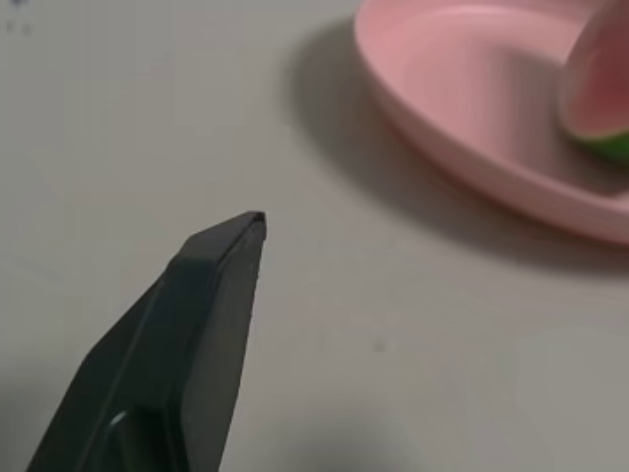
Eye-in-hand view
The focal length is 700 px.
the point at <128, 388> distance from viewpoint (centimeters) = 8.4
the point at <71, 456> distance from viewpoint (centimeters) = 7.6
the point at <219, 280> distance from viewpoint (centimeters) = 10.1
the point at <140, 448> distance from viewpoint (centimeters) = 8.4
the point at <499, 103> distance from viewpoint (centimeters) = 27.2
